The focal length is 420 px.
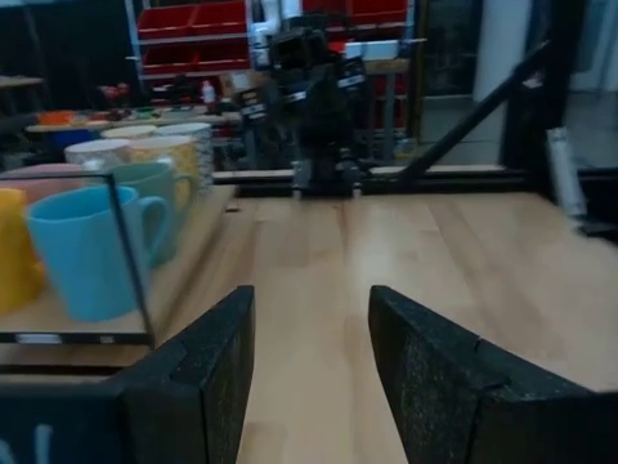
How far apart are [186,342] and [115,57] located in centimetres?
433.7

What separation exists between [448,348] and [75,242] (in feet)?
1.023

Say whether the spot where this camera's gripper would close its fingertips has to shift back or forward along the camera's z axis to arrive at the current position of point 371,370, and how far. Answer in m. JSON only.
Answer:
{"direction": "forward", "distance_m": 0.246}

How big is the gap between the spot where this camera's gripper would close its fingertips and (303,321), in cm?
31.9

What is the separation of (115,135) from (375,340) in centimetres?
60.3

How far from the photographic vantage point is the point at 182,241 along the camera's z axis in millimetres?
494

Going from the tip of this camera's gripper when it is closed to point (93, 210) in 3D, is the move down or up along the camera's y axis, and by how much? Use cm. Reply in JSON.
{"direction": "up", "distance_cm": 4.0}

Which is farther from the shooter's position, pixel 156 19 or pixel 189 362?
pixel 156 19

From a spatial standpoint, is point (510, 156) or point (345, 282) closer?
point (345, 282)

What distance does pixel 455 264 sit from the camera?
52.1 cm

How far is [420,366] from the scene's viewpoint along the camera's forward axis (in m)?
0.079

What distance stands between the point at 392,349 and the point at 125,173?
0.435m

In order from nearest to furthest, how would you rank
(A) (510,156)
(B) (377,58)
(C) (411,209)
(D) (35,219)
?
1. (D) (35,219)
2. (C) (411,209)
3. (A) (510,156)
4. (B) (377,58)

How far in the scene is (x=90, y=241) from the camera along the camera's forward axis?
312 millimetres

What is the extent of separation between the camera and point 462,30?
180.21 inches

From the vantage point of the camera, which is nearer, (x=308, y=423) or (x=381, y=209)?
(x=308, y=423)

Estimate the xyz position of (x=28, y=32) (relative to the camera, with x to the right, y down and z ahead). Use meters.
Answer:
(-2.487, -1.769, 3.529)

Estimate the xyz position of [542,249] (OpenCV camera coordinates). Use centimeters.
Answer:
(29.9, 2.3, 55.3)

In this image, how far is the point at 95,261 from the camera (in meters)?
0.320

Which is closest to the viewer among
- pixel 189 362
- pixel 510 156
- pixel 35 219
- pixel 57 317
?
pixel 189 362

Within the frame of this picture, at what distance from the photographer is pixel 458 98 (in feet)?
15.998

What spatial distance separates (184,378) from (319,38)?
1.940ft

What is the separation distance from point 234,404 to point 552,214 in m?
0.698

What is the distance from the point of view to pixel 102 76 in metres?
3.681

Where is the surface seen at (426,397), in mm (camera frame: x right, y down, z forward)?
(21, 30, 77)

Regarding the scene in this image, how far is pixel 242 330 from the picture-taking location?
83 mm

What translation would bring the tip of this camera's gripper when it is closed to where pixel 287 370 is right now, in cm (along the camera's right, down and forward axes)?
(-2.1, 9.9, 24.7)
